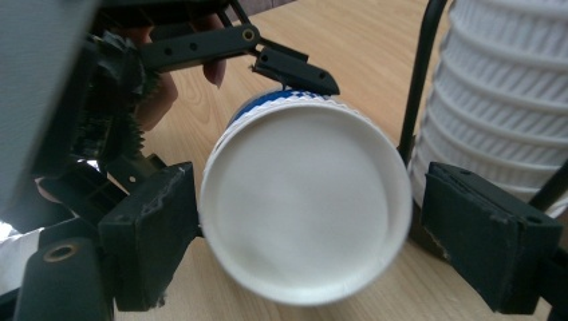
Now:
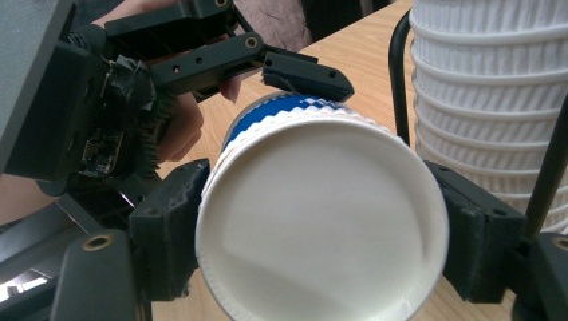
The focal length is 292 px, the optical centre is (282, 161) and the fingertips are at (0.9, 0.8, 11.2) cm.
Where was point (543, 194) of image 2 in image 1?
[554, 189]
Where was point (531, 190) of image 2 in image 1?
[540, 185]
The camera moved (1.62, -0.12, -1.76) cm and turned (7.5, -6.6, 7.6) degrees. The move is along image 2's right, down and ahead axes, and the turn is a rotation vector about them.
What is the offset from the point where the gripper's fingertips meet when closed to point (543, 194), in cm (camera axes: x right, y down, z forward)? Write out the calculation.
Match in image 1: (554, 189)
Lens distortion: small
With the camera's turn undone = (554, 189) rotated by (-7.5, 6.6, -7.6) degrees = (634, 190)
Disparity in x = 634 − 543 = 91 px
Pixels from centre = 634 − 282 = 352 px
Depth = (focal length × move right − pixels from centre × move ahead) / disparity = (292 × 1.62 − 352 × (-1.76)) / 91 = (473.04 − (-619.52)) / 91 = 1092.56 / 91 = 12.0 cm
Right of the camera = (x − centre x) × depth / focal length = (543 − 282) × 12.0 / 292 = 10.7 cm
Down from the camera = (y − centre y) × depth / focal length = (194 − 161) × 12.0 / 292 = 1.4 cm
Offset = (right, down, depth) − fingertips = (10.7, 1.4, 12.0) − (0.9, 0.8, 11.2) = (9.8, 0.6, 0.8) cm
Is that point where the fingertips would close? no
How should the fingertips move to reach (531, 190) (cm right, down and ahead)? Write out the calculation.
Match in image 1: (540, 185)
Lens distortion: small
With the camera's turn undone = (540, 185) rotated by (-7.5, 6.6, -7.6) degrees = (615, 188)
Disparity in x = 615 − 531 = 84 px
Pixels from centre = 615 − 282 = 333 px
Depth = (focal length × move right − pixels from centre × move ahead) / disparity = (292 × 1.62 − 333 × (-1.76)) / 84 = (473.04 − (-586.08)) / 84 = 1059.12 / 84 = 12.6 cm
Right of the camera ≈ 10.9 cm
Down from the camera ≈ 1.3 cm
Offset = (right, down, depth) − fingertips = (10.9, 1.3, 12.6) − (0.9, 0.8, 11.2) = (10.0, 0.5, 1.4) cm
Is that point where the fingertips would close? no
